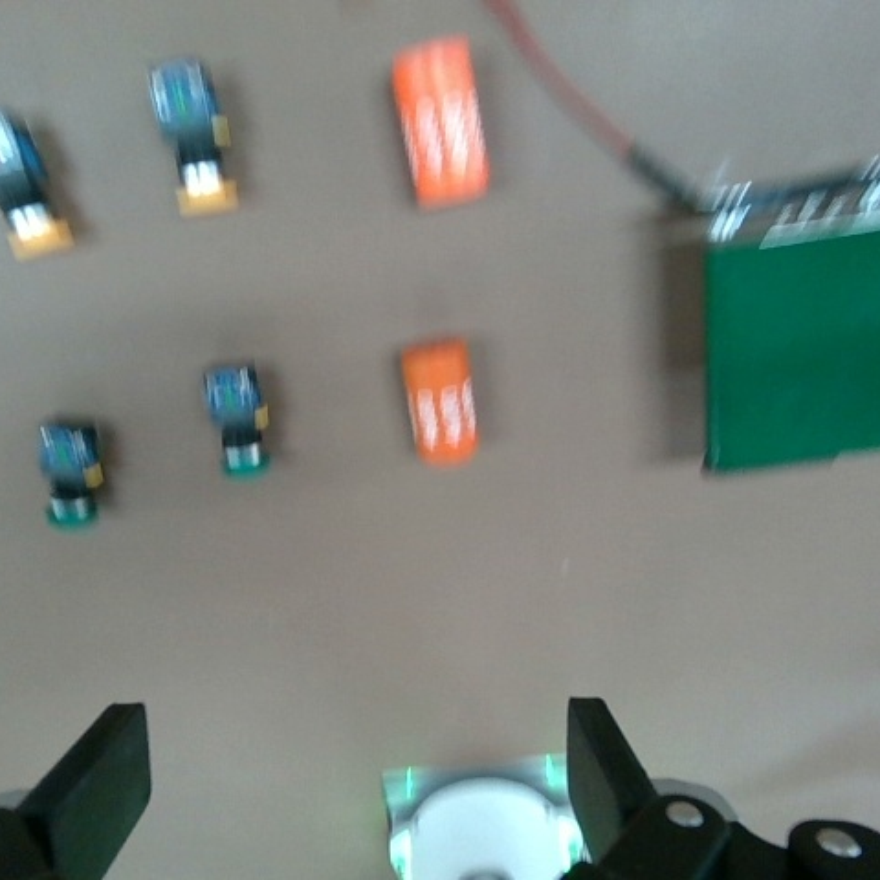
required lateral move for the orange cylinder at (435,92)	right
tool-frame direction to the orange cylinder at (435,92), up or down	up
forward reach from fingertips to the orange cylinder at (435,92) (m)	0.27
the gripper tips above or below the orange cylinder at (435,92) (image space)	below
